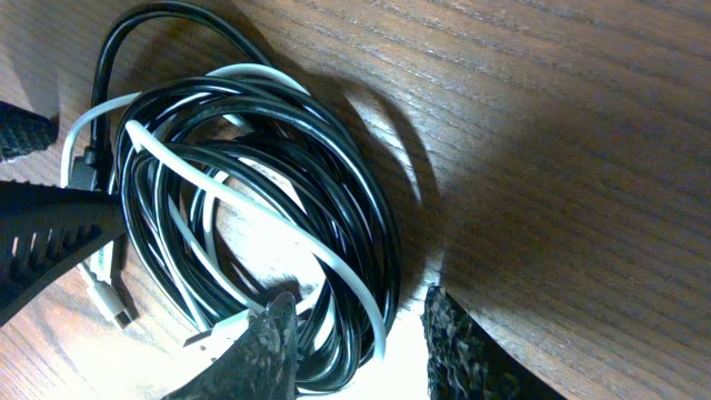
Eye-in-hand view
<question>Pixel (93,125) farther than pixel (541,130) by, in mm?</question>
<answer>51</answer>
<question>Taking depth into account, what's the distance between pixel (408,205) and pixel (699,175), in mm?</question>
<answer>61</answer>
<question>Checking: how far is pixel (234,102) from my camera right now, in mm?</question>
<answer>92</answer>
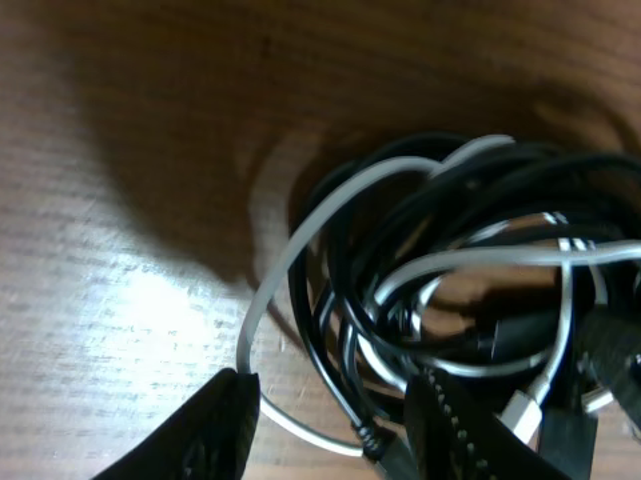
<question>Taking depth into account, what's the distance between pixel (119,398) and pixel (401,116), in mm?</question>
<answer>106</answer>
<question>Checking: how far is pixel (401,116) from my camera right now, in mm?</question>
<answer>104</answer>
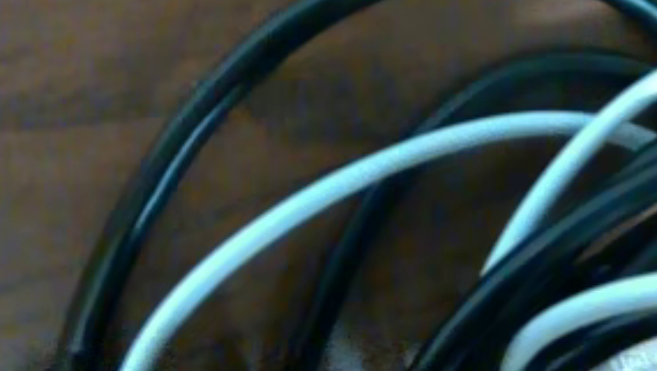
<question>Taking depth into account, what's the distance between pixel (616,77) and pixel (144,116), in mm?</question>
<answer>58</answer>
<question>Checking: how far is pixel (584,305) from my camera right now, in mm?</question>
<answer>78</answer>
